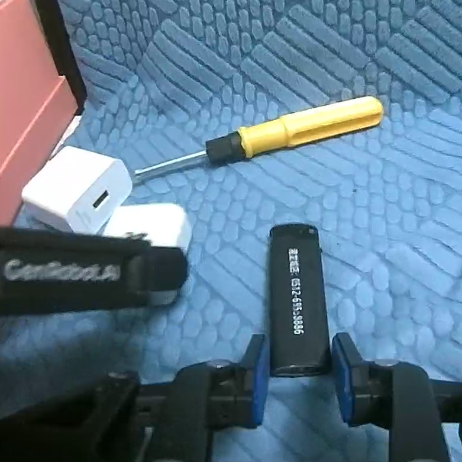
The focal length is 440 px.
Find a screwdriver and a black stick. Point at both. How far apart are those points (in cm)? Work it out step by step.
Screwdriver: pixel (290, 132), depth ≈ 26.2 cm
Black stick: pixel (297, 297), depth ≈ 17.6 cm
Difference in the image plane ≈ 8.9 cm
Depth difference = 26.2 - 17.6 = 8.6 cm
Total distance = √(difference in the image plane² + depth difference²) = √(8.9² + 8.6²) = 12.4 cm
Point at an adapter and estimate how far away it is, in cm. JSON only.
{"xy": [77, 191], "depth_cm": 22.6}
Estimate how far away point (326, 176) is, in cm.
25.4
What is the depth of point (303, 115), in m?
0.266
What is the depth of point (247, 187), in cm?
25.3
